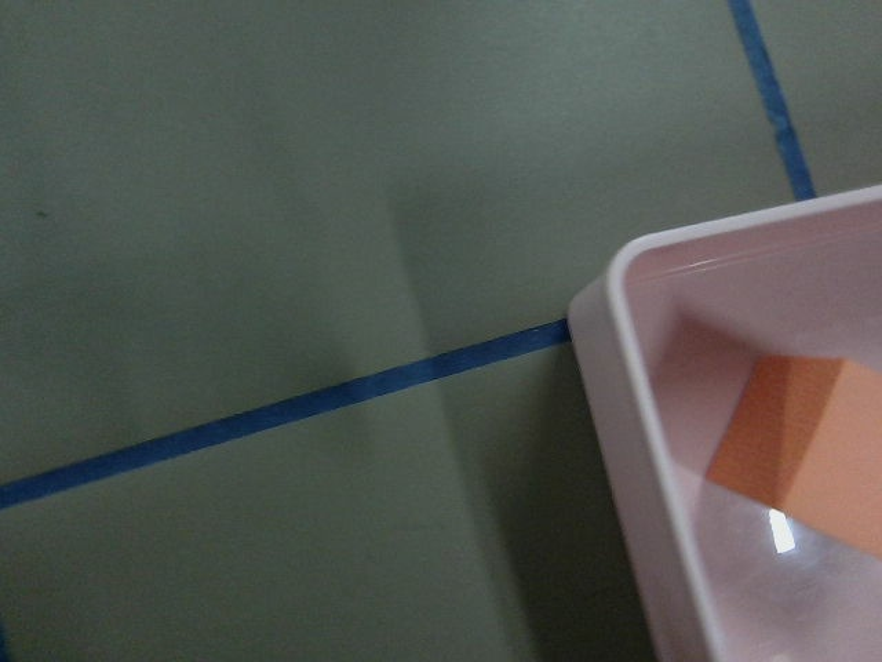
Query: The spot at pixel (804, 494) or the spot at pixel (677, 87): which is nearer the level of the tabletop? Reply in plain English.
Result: It's the spot at pixel (677, 87).
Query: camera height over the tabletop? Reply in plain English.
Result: The camera is at 28.2 cm.
